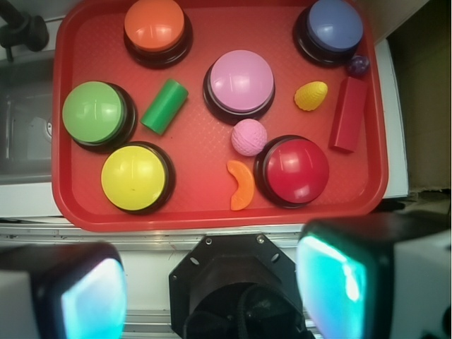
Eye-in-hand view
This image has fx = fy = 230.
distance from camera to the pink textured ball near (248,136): 260 millimetres
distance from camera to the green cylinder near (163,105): 266 millimetres
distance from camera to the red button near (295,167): 255 millimetres
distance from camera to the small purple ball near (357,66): 277 millimetres
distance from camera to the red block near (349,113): 279 millimetres
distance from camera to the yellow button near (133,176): 253 millimetres
